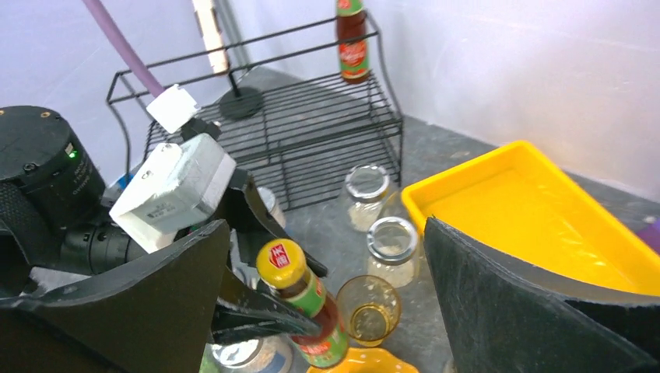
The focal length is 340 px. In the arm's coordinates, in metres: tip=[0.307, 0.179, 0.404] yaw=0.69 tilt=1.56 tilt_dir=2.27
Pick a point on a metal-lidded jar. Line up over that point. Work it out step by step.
Metal-lidded jar: at (392, 238)
Going straight down, the gripper lands: below the image
Gap right in the image: about 0.053 m
Gap up in the image: about 0.155 m
Image right, in the arm's axes = (cos(yaw), sin(yaw)) = (cos(0.69), sin(0.69)) = (0.771, 0.637)
Image up, in the arm's axes = (-sin(yaw), cos(yaw)) = (-0.637, 0.771)
Move = gap right * image right + gap up * image up = 0.053 * (0.771, 0.637) + 0.155 * (-0.637, 0.771) = (-0.058, 0.153) m
Target = tip + move = (0.307, 0.179) + (-0.058, 0.153) = (0.249, 0.332) m
Distance to move = sqrt((-0.058)^2 + 0.153^2) = 0.164 m
Lined up already (within 0.02 m)? 0.164 >= 0.02, so no
